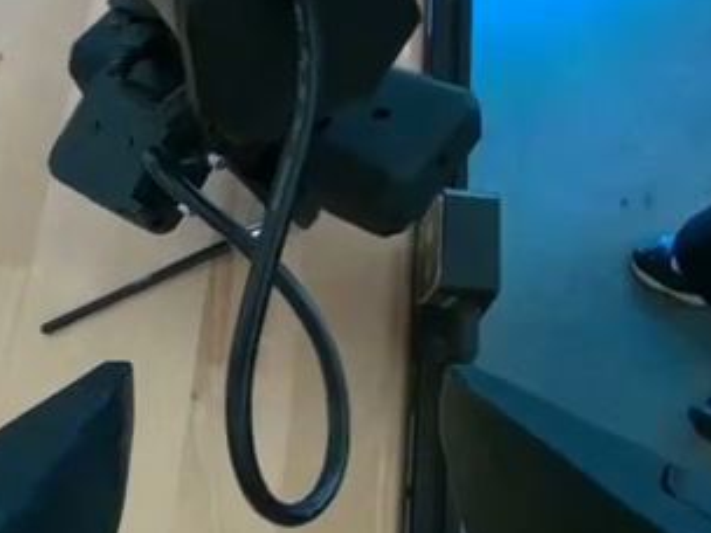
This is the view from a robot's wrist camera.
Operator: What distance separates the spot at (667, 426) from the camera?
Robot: Around 3.9 ft.
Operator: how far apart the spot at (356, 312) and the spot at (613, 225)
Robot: Around 3.4 ft.
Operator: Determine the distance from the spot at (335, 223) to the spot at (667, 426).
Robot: Around 3.2 ft.
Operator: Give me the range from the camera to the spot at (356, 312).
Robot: Around 1.2 ft.
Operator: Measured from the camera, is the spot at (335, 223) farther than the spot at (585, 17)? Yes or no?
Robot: No.
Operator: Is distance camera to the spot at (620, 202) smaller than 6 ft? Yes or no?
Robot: Yes.
